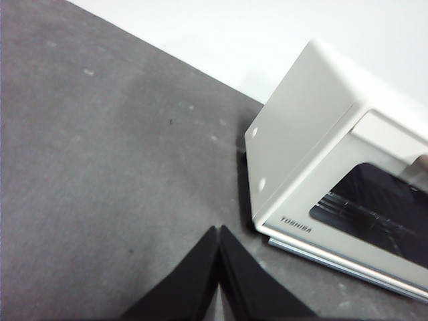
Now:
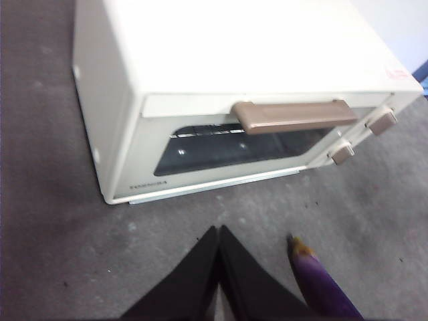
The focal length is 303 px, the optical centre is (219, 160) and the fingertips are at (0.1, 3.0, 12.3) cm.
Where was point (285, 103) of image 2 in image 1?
out of view
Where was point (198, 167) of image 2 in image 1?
[346, 227]
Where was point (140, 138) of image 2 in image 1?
[332, 157]
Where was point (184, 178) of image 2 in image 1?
[326, 235]
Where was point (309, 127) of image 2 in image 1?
out of view
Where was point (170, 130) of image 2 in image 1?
[357, 161]
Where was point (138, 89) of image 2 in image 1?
[365, 102]
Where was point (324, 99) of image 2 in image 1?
out of view
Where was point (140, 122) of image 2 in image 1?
[344, 138]
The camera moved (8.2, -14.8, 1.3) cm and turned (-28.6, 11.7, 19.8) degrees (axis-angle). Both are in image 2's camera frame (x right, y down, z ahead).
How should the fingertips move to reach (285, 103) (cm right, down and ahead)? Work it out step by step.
Match in image 1: out of view, so can't triangulate
Estimated depth ≈ 26.8 cm
Right of the camera = (x - centre x) * depth / focal length = (285 - 219) * 26.8 / 303 = 5.8 cm
Down from the camera = (y - centre y) * depth / focal length = (103 - 160) * 26.8 / 303 = -5.0 cm
Offset = (right, down, depth) - fingertips = (5.8, -5.0, 26.8) - (0.1, 3.0, 12.3) = (5.7, -8.0, 14.5) cm
Is that point where the fingertips would close? no
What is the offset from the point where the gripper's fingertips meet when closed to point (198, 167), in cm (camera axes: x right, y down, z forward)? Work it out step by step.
Match in image 1: (346, 227)
Lens distortion: small
Corrected for the turn = (346, 227) rotated by (28.6, -11.7, -19.8) degrees = (271, 39)
Disparity in y = 39 - 167 = -128 px
Pixels from centre = 39 - 160 = -121 px
Depth = (focal length * move down - pixels from centre * move ahead) / disparity = (303 * (-14.8) - (-121) * 1.3) / (-128) = (-4484.4 - (-157.3)) / (-128) = -4327.1 / (-128) = 33.8 cm
Right of the camera = (x - centre x) * depth / focal length = (198 - 219) * 33.8 / 303 = -2.3 cm
Down from the camera = (y - centre y) * depth / focal length = (167 - 160) * 33.8 / 303 = 0.8 cm
Offset = (right, down, depth) - fingertips = (-2.3, 0.8, 33.8) - (0.1, 3.0, 12.3) = (-2.4, -2.2, 21.5) cm
Is that point where the fingertips would close? no
